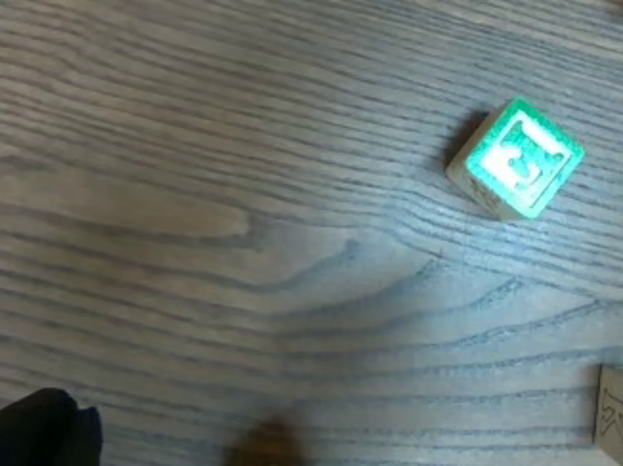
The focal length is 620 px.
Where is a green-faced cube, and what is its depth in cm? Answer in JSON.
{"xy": [520, 157], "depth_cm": 20.2}
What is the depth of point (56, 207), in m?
0.216
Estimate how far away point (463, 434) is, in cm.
22.7
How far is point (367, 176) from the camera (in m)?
0.228
